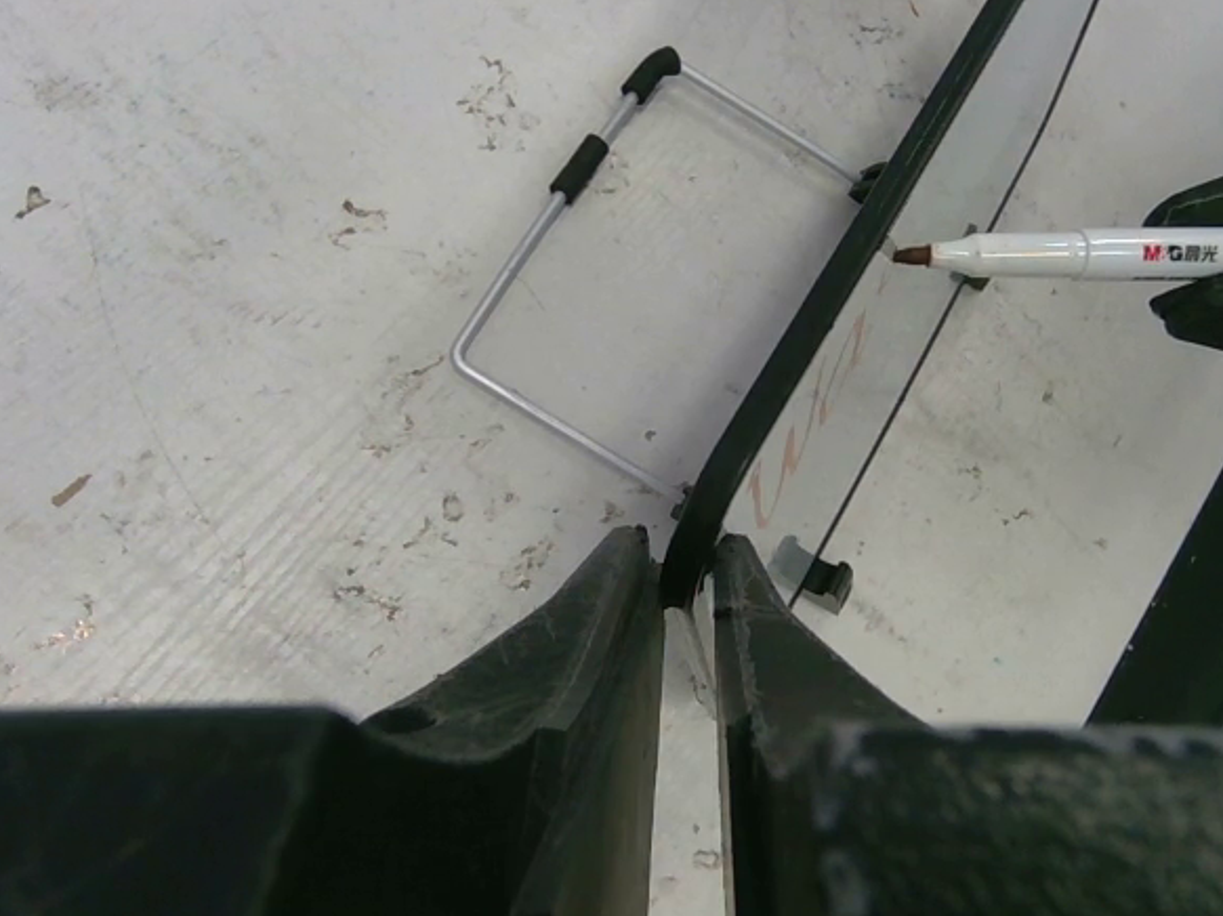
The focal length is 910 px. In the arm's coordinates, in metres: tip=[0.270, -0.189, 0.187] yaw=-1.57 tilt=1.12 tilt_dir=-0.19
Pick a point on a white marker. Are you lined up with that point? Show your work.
White marker: pixel (1123, 253)
Going straight down, the gripper lands at: (517, 592)
Gap right in the picture ≈ 0.081 m
Gap up in the picture ≈ 0.057 m
Picture right, in the arm's axes = (cos(yaw), sin(yaw)) = (cos(-1.57), sin(-1.57)) = (0.001, -1.000)
Picture up, in the arm's axes = (-sin(yaw), cos(yaw)) = (1.000, 0.001)
Move = gap right × picture right + gap up × picture up = 0.081 × (0.001, -1.000) + 0.057 × (1.000, 0.001) = (0.057, -0.081) m
Target = tip + move = (0.270, -0.189) + (0.057, -0.081) = (0.327, -0.270) m
Distance to move = √(0.057² + (-0.081)²) = 0.099 m
Lined up (within 0.02 m)? 0.099 ≥ 0.02, so no
